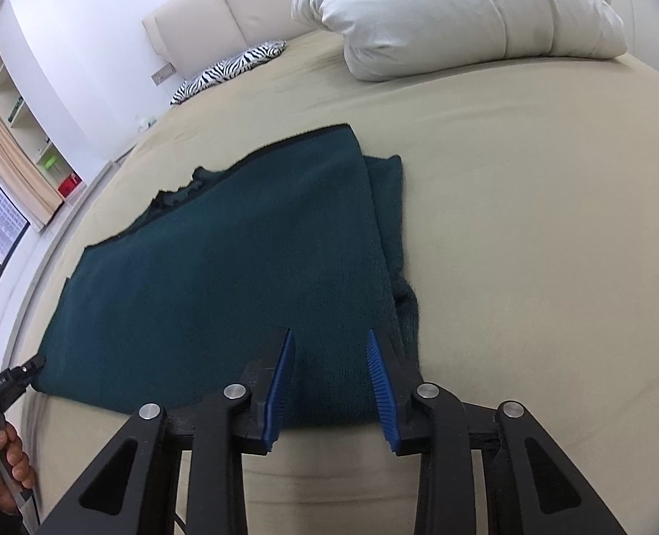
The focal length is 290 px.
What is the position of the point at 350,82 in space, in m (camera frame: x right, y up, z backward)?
(0.038, 0.327, -0.439)

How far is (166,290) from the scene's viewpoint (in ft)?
0.78

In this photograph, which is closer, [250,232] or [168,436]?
[168,436]

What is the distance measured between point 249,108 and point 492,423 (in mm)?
636

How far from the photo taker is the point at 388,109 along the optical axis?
325 mm

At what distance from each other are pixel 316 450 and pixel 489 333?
0.11m

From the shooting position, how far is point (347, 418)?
0.14m

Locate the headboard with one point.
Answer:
(217, 10)

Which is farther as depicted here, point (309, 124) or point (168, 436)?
point (309, 124)

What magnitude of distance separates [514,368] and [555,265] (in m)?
0.07

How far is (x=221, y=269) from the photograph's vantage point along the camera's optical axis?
22.8cm

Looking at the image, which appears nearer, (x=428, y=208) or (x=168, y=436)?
(x=168, y=436)

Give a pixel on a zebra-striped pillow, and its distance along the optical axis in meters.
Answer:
(231, 71), 0.985 meters

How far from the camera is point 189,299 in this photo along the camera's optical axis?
0.22m

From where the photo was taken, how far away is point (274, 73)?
0.71 meters

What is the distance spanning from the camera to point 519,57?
34.5 centimetres

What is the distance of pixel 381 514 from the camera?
10.2 centimetres

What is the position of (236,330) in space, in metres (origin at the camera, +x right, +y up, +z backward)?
(-0.064, -0.043, -0.190)

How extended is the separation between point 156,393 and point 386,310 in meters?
0.18
